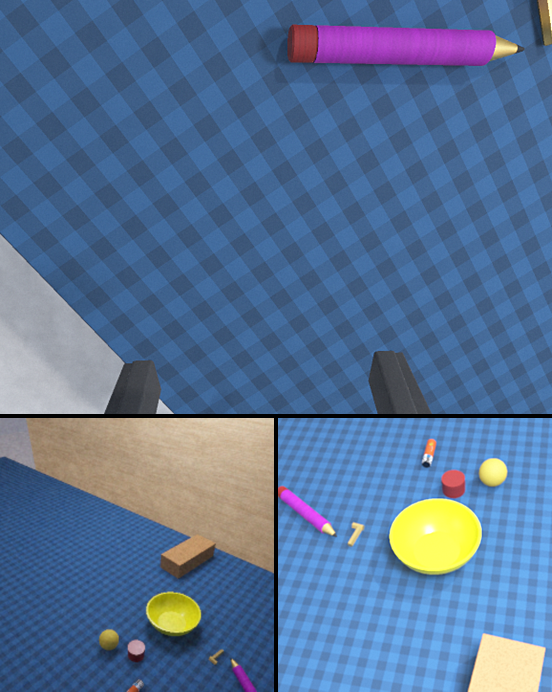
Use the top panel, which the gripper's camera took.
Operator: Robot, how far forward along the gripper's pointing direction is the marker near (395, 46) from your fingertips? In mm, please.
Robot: 141 millimetres
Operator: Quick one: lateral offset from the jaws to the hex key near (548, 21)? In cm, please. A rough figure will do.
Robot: 16 centimetres right
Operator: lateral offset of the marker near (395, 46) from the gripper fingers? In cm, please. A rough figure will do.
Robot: 7 centimetres right
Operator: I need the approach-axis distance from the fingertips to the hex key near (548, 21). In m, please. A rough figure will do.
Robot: 0.16 metres
